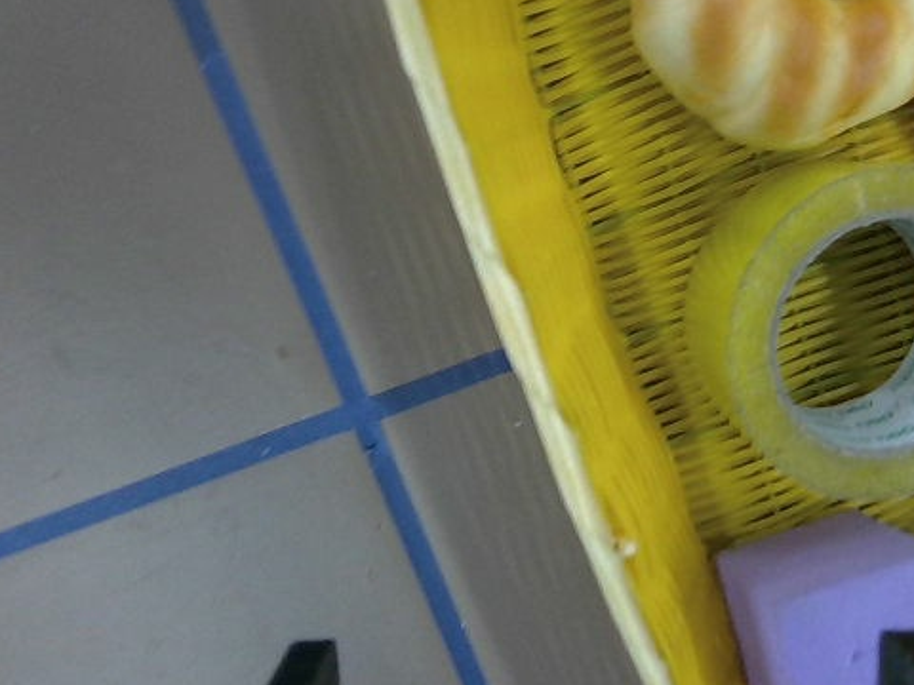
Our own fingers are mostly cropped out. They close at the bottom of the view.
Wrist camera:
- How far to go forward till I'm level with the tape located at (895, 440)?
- In the gripper's forward direction, the gap from the tips to the tape located at (895, 440) measures 0.145 meters.
